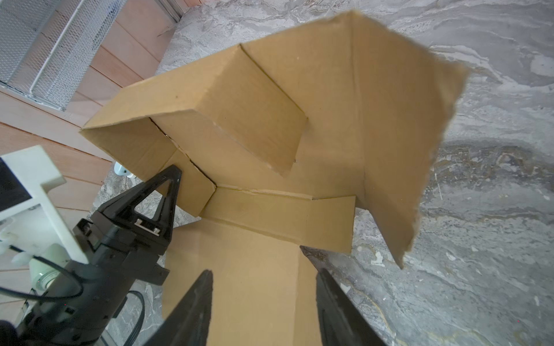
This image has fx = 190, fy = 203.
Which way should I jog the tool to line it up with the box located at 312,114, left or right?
Right
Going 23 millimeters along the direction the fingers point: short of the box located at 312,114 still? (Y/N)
Y
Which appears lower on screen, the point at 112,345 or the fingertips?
The point at 112,345
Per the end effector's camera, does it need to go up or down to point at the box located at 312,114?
Up
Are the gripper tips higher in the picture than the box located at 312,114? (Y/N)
N
